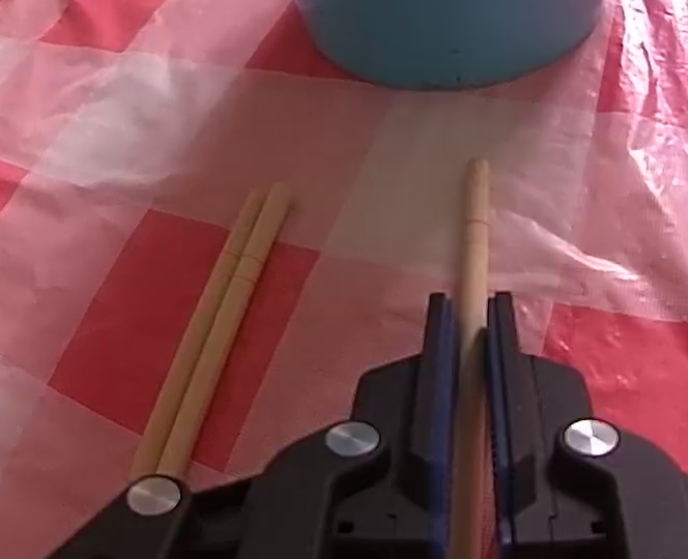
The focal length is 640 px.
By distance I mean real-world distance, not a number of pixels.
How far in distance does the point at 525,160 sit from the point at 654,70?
49 millimetres

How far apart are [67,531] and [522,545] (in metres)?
0.105

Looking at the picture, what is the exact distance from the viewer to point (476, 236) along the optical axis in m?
0.141

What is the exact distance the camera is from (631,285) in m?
0.127

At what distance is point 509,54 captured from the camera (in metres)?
0.157

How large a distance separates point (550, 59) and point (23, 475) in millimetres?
178

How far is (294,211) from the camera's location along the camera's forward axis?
0.159 meters

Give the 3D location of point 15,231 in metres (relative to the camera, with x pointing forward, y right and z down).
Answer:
(0.179, -0.103, -0.010)

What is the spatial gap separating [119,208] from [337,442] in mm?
116

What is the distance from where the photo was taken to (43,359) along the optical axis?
15.3 cm

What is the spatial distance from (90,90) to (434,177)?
130 millimetres

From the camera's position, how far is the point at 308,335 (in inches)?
5.52

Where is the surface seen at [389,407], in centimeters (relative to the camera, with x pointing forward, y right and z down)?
(9.5, 0.6, 1.9)

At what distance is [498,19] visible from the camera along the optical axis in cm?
14.6

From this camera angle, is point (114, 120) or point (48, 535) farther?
point (114, 120)

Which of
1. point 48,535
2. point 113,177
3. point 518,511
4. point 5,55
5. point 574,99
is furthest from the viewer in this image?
point 5,55

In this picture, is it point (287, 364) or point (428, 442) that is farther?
point (287, 364)

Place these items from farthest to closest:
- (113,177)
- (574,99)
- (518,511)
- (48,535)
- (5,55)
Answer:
(5,55), (113,177), (574,99), (48,535), (518,511)

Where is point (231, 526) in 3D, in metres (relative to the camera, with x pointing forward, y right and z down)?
(0.081, -0.016, 0.033)

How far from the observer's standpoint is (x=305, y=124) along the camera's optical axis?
0.174 metres

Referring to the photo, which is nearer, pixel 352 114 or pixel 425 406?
pixel 425 406

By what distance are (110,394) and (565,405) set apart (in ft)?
0.338

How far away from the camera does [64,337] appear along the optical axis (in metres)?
0.155
